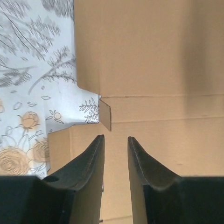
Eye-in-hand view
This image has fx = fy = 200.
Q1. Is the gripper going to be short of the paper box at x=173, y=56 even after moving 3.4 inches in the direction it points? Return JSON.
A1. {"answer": true}

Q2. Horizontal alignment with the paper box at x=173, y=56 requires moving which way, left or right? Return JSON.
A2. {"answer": "right"}

